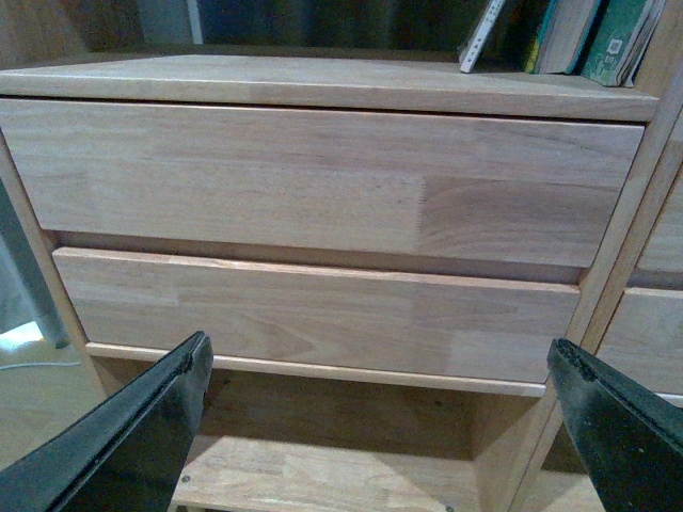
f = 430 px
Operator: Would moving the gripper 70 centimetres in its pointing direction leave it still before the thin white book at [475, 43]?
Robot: Nope
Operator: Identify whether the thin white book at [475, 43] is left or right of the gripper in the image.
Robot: Right
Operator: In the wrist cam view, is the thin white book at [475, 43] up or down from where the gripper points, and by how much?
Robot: 4.8 centimetres up
